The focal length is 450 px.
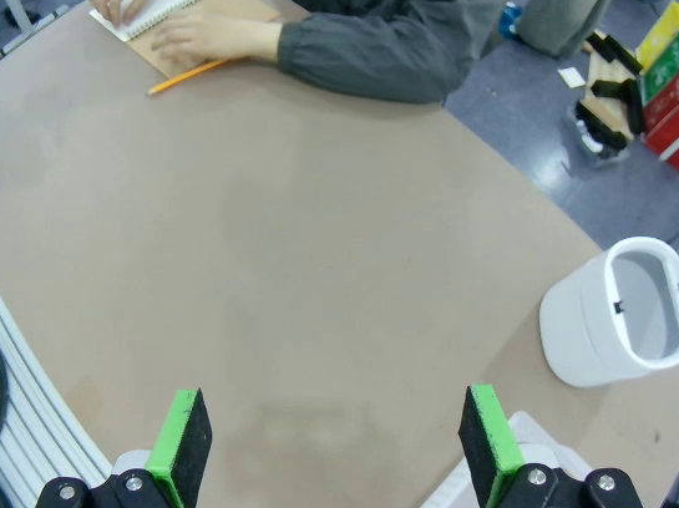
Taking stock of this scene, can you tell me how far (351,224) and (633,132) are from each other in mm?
1863

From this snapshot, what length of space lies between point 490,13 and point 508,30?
1717mm

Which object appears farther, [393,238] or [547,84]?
[547,84]

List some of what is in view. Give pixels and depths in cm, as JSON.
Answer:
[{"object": "white round bin", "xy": [617, 316], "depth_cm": 35.5}]

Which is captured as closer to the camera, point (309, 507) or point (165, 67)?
point (309, 507)

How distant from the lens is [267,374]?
1.446 ft

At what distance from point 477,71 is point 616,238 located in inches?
36.25

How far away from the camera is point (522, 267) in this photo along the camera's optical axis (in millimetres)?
510

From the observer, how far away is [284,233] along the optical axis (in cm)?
49.9

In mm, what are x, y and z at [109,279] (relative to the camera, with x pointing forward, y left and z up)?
(463, 258, -27)

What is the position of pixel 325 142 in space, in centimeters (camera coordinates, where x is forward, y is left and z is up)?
(54.9, 1.7, 13.8)

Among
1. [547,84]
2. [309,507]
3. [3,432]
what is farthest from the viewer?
[547,84]

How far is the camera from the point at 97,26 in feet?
2.01

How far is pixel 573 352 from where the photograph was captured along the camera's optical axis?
0.42 m

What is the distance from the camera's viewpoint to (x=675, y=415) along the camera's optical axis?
451 millimetres

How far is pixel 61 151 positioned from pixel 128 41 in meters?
0.21

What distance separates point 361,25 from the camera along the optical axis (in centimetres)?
52.1

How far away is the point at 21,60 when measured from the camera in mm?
581
